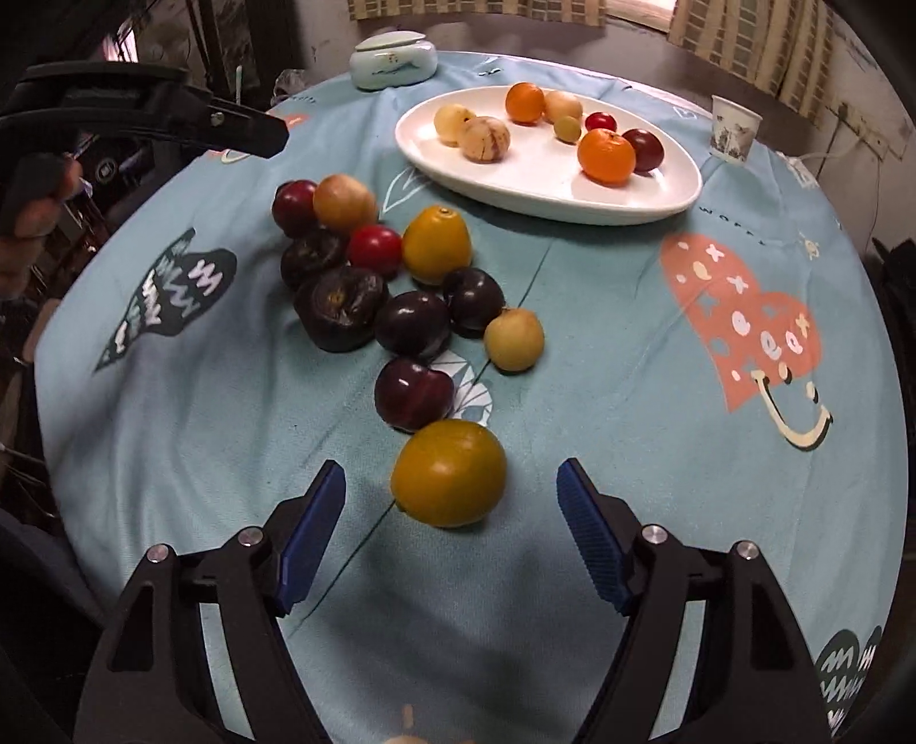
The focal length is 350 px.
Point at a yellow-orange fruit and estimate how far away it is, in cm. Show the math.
Position in the image: (450, 481)
Opposite edges: (399, 453), (503, 493)
Apparent size = √((503 − 399)² + (493 − 453)²) = 111 px
Actual size ≈ 3.7 cm
Distance from the camera = focal length × actual size ÷ apparent size = 350 × 3.7 ÷ 111 = 11.7 cm
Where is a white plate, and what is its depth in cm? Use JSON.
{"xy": [544, 201], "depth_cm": 16.8}
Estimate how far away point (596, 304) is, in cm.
17.4
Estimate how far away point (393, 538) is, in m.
0.126
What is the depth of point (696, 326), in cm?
16.5
